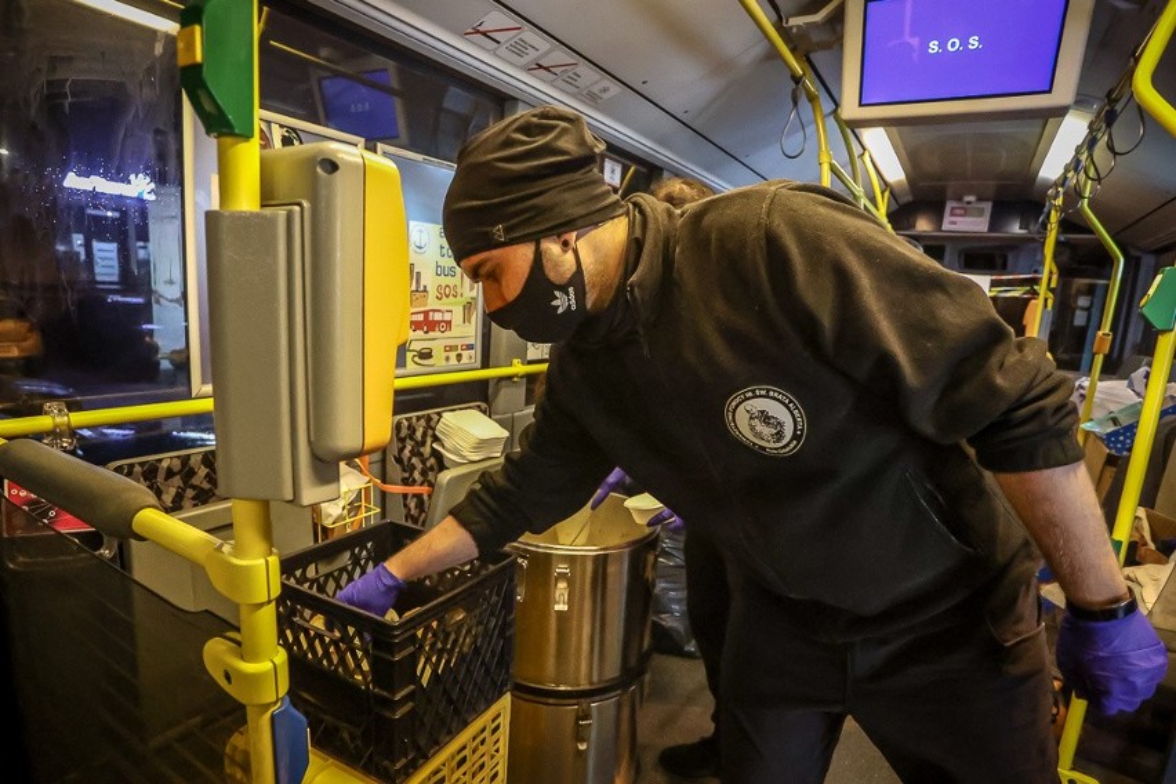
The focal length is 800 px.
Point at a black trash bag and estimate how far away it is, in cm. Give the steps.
Pixel: (671, 599)
Opposite edges: (668, 530), (674, 654)
Span in pixels = √((674 - 668)² + (654 - 530)²) = 124 px
Physical span ≈ 33.1 cm
Depth = focal length × physical span / span in pixels = 800 × 33.1 / 124 = 213.5 cm
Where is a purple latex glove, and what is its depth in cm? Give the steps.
Pixel: (1111, 660)
Opposite edges: (1057, 645), (1162, 675)
Span in pixels = √((1162 - 1057)² + (675 - 645)²) = 109 px
Physical span ≈ 13.0 cm
Depth = focal length × physical span / span in pixels = 800 × 13.0 / 109 = 95.4 cm
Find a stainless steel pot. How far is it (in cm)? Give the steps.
Pixel: (584, 601)
Opposite edges: (559, 689), (613, 496)
Span in pixels = √((613 - 559)² + (689 - 496)²) = 200 px
Physical span ≈ 35.8 cm
Depth = focal length × physical span / span in pixels = 800 × 35.8 / 200 = 143.2 cm
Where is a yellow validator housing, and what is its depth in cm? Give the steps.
Pixel: (308, 319)
Opposite edges: (280, 498), (333, 142)
Span in pixels = √((333 - 280)² + (498 - 142)²) = 360 px
Physical span ≈ 27.9 cm
Depth = focal length × physical span / span in pixels = 800 × 27.9 / 360 = 62.0 cm
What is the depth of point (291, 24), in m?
1.61
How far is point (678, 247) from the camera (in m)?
0.96
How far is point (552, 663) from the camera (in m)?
1.43
